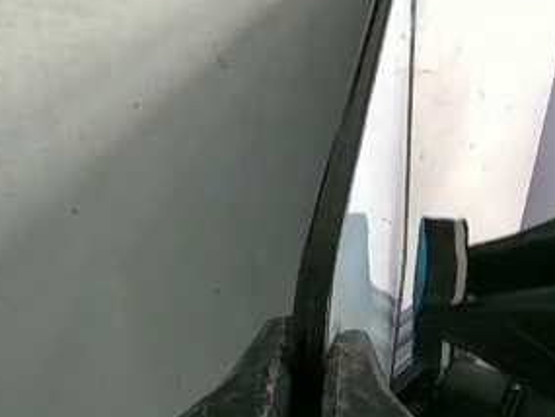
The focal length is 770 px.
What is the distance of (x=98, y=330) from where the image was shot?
0.242 meters

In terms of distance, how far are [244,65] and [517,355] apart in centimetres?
16.9

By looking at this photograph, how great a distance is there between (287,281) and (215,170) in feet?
0.284

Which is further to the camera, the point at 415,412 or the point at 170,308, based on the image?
the point at 415,412

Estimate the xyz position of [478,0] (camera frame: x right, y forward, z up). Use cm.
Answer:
(12.5, 47.2, 12.8)

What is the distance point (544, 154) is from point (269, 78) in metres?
0.576

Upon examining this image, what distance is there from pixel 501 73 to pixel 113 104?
399mm

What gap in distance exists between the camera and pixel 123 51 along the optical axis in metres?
0.223

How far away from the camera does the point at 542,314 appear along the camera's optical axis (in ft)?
1.003

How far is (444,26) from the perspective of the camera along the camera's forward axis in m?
0.434

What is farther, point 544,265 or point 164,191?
point 544,265

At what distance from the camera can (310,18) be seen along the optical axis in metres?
0.306

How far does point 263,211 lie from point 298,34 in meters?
0.071

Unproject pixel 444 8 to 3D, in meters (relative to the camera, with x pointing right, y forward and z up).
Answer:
(0.094, 0.428, 0.111)

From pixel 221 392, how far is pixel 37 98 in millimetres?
121

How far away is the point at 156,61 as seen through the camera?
235mm

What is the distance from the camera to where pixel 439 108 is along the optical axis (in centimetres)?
45.7

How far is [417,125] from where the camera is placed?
43.3cm

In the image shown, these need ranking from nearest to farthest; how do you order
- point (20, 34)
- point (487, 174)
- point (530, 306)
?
point (20, 34) → point (530, 306) → point (487, 174)

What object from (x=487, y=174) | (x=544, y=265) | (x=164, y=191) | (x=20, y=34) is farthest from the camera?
(x=487, y=174)

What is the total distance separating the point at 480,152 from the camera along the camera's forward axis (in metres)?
0.563

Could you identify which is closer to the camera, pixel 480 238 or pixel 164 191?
pixel 164 191

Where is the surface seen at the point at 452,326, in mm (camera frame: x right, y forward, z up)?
(76, 323, -51)
